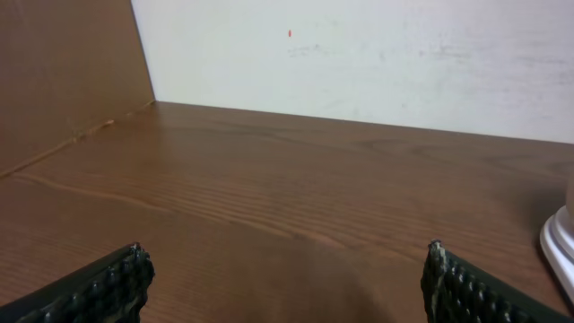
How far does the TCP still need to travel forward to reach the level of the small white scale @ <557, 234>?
Approximately 157 millimeters.

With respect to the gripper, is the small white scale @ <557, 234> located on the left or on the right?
Right.

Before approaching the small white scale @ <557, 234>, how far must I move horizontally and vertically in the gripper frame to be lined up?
Right: 267 millimeters, then down: 120 millimeters.

